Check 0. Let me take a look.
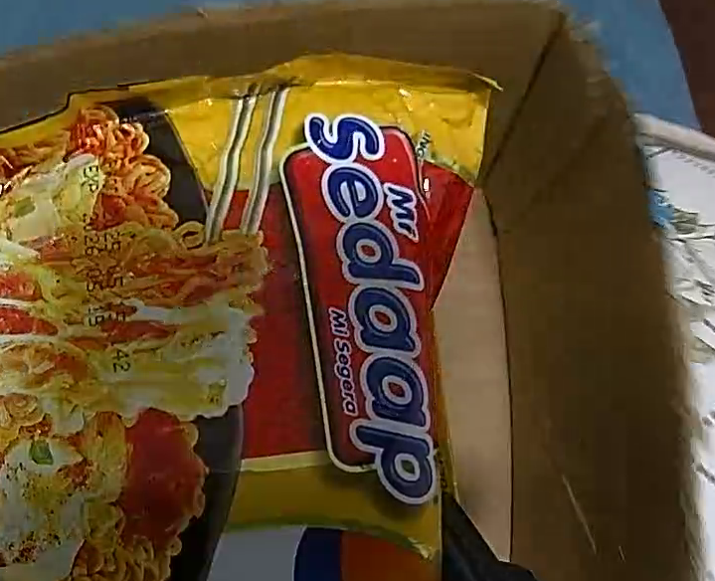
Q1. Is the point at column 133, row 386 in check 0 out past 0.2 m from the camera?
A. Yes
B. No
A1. B.

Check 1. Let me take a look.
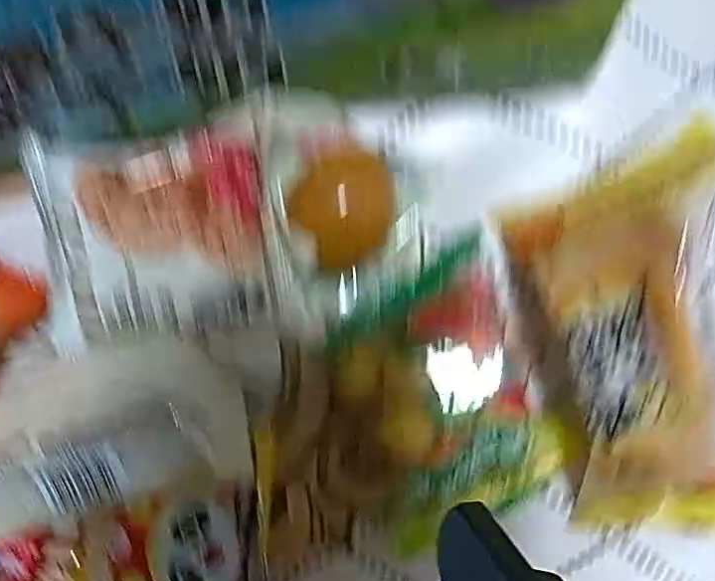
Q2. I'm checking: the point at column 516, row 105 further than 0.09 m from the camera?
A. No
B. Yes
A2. B.

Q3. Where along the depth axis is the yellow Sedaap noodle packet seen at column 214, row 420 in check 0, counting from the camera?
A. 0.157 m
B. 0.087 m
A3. B.

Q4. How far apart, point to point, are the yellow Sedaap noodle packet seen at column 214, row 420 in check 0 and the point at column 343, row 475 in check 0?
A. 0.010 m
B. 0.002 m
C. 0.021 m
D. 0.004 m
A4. C.

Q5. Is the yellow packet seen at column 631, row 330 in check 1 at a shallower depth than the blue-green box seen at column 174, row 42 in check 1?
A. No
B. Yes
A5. A.

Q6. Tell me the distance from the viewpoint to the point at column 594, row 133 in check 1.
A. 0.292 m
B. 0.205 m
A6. B.

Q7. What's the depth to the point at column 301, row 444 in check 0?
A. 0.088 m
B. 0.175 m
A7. A.

